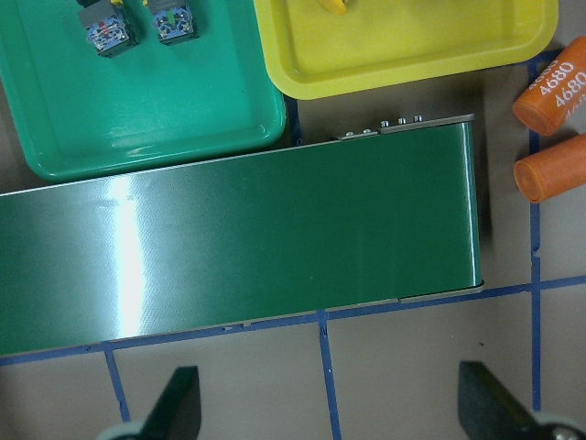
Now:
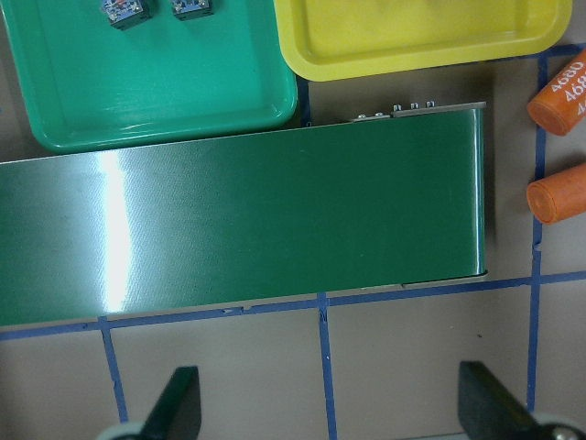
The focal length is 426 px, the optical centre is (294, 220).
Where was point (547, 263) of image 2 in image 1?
[546, 269]
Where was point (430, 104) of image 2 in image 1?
[418, 118]
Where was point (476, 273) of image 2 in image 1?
[473, 285]
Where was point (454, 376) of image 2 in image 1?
[458, 385]
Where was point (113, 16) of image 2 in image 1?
[100, 46]
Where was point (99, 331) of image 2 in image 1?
[102, 353]
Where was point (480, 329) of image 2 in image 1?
[481, 337]
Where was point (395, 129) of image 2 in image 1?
[385, 145]
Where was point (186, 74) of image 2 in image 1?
[175, 98]
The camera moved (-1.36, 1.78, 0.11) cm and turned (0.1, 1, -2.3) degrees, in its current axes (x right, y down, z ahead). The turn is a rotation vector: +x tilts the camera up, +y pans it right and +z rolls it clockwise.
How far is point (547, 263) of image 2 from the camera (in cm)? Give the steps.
Match in image 1: (546, 269)
Lens distortion: small
With the camera's turn undone = (546, 269) rotated by (-0.1, -1, 2.3) degrees = (534, 279)
Shift in y = 279 - 263 = 16 px
Pixels from centre = 279 - 220 = 59 px
Depth = (focal length · move down - pixels from centre · move ahead) / shift = (426 · 1.78 - 59 · 0.11) / 16 = (758.28 - 6.49) / 16 = 751.79 / 16 = 47.0 cm
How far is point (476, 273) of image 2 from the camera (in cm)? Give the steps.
Match in image 1: (473, 285)
Lens distortion: small
With the camera's turn undone = (473, 285) rotated by (-0.1, -1, 2.3) degrees = (462, 292)
Shift in y = 292 - 273 = 19 px
Pixels from centre = 292 - 220 = 72 px
Depth = (focal length · move down - pixels from centre · move ahead) / shift = (426 · 1.78 - 72 · 0.11) / 19 = (758.28 - 7.92) / 19 = 750.36 / 19 = 39.5 cm
